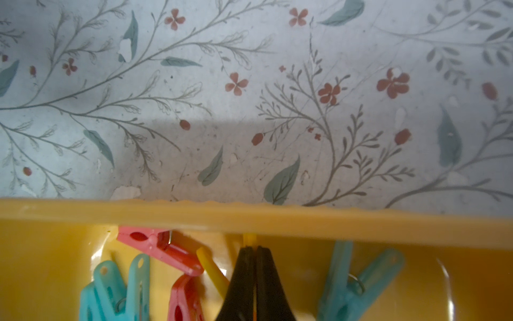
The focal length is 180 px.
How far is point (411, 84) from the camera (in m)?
0.10
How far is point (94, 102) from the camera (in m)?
0.13
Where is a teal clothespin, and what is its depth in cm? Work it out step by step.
Pixel: (109, 302)
Edges: (84, 287), (149, 287)
Span in pixels = 149 - 84 = 65 px
Physical span ≈ 3.8 cm
Depth = focal length * physical span / span in pixels = 180 * 3.8 / 65 = 10.5 cm
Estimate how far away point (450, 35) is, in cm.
10.2
